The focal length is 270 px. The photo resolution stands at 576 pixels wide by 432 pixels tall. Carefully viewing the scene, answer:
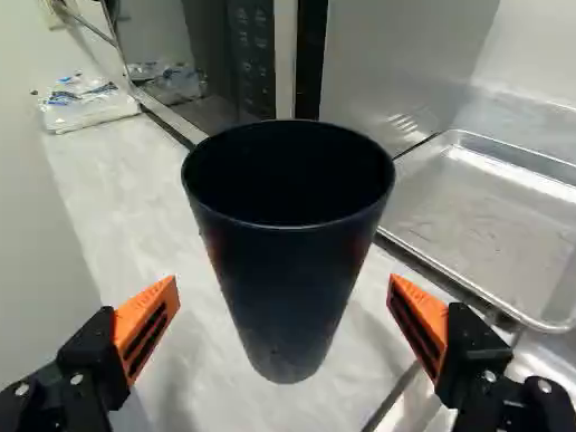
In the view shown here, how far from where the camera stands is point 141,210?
353mm

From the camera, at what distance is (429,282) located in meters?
0.27

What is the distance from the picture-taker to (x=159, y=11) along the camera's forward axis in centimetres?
30.5

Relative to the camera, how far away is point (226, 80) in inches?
10.48

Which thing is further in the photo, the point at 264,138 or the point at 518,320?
the point at 518,320

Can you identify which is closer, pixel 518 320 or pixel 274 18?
pixel 274 18

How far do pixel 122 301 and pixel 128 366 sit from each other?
0.16 metres

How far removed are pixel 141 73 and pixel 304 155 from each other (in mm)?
449

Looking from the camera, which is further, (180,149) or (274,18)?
(180,149)

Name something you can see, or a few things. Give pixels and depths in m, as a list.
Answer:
- metal tray [498,211]: 0.344 m
- plastic packet [86,101]: 0.543 m
- counter [114,194]: 0.376 m
- dark cup [288,246]: 0.090 m

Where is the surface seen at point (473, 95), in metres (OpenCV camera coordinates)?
(0.313, -0.203, 0.460)

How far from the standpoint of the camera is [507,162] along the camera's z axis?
16.83 inches

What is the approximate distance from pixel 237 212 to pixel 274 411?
0.15 m

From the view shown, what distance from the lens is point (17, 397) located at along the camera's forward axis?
0.298 ft

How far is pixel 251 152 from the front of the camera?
15.1cm

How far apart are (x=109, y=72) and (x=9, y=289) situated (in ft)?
2.23

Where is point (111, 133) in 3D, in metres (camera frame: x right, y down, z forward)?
(-0.343, -0.159, 0.509)

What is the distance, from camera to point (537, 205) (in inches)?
13.81
